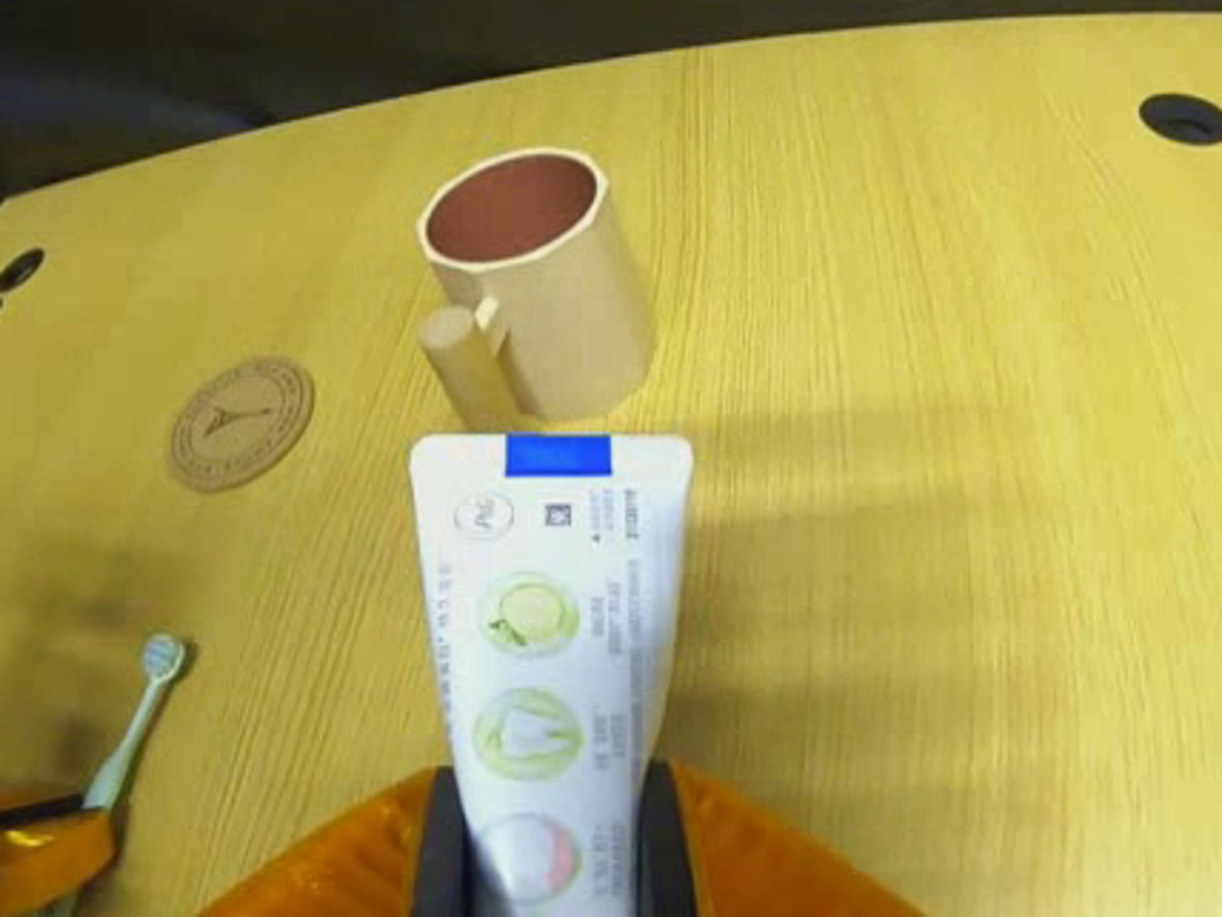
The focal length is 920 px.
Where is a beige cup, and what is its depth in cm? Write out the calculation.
Location: (543, 327)
Edges: (449, 299), (639, 272)
Size in the image = sqrt((639 - 449)**2 + (299 - 272)**2) = 192 px
Physical size ~ 7.8 cm
Distance = focal length * physical size / size in the image = 920 * 7.8 / 192 = 37.4 cm
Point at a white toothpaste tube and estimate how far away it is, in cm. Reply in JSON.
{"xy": [555, 512], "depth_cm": 12.4}
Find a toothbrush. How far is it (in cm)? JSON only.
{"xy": [161, 649], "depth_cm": 36.4}
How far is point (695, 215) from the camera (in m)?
0.480
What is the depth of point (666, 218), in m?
0.485
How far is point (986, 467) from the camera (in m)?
0.320
